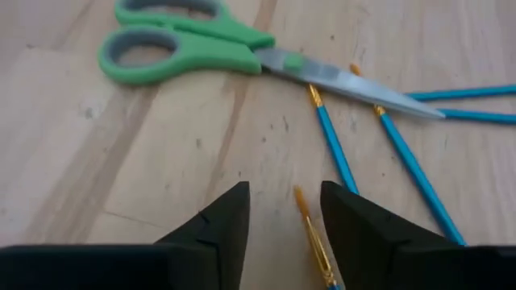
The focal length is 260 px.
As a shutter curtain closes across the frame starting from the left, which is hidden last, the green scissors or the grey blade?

The grey blade.

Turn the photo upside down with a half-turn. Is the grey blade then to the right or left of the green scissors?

Left.

